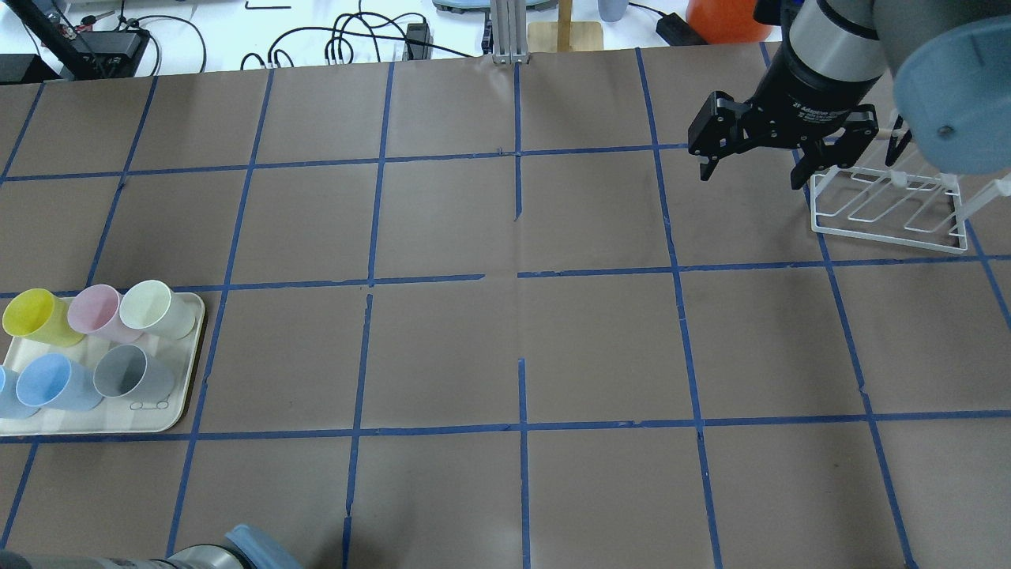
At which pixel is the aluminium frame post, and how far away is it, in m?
(509, 17), 0.971 m
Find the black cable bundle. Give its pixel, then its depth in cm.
(413, 33), 121.5 cm
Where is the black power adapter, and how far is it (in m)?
(676, 32), 1.154 m
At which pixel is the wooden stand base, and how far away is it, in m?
(566, 35), 1.144 m
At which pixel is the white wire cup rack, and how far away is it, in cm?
(933, 212), 88.7 cm
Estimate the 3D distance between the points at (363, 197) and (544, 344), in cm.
41.0
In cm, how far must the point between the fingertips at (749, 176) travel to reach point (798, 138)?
9.1
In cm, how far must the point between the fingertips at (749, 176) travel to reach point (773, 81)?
14.8
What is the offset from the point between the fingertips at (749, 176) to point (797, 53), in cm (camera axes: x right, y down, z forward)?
-3.7, -5.8, -16.5
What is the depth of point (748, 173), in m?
0.941
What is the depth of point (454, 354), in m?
0.834
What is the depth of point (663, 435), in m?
0.769
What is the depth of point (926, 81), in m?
0.271
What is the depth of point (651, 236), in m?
0.902
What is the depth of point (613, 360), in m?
0.819
